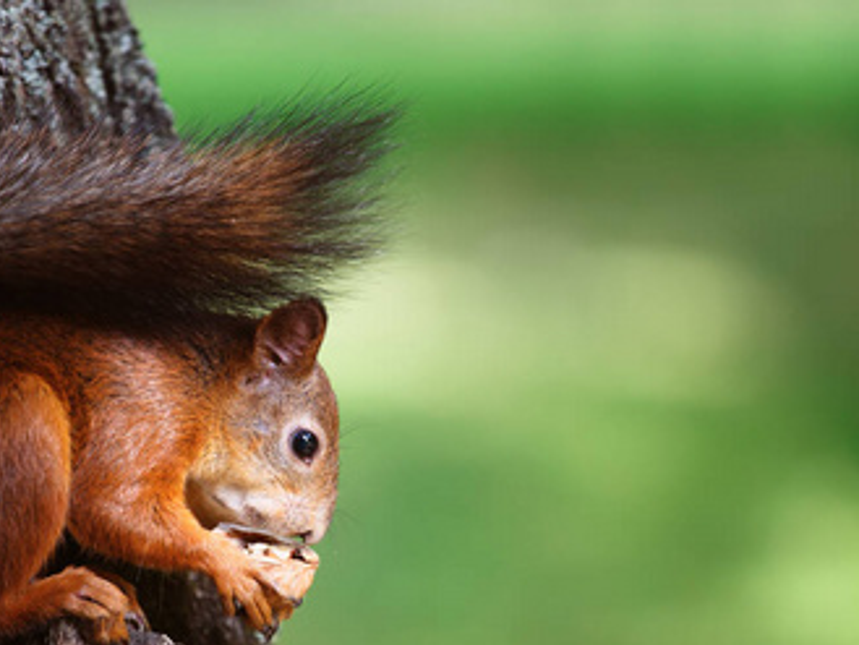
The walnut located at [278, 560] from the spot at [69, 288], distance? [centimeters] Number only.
10.8
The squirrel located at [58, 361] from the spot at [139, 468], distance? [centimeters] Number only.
3.9
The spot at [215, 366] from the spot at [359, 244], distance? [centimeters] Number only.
8.7
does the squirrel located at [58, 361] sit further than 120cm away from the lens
no
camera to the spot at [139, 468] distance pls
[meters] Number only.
0.716
